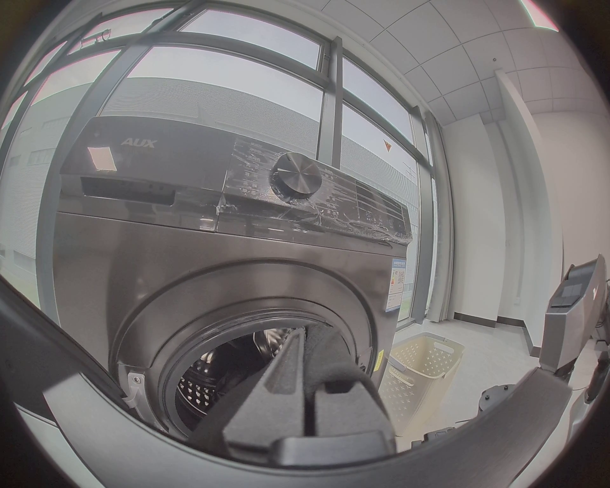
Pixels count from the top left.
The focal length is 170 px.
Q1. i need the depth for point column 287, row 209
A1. The depth is 18.6 cm.

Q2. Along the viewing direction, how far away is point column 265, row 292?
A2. Its depth is about 19.1 cm.

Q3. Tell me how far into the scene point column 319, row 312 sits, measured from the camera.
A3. 22.9 cm from the camera.

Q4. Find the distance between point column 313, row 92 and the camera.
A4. Somewhere near 101.6 cm.

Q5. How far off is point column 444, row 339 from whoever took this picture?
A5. It's roughly 57.5 cm from the lens.

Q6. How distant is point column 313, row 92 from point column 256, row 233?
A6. 145.0 cm

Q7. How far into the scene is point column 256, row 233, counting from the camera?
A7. 17.4 cm.

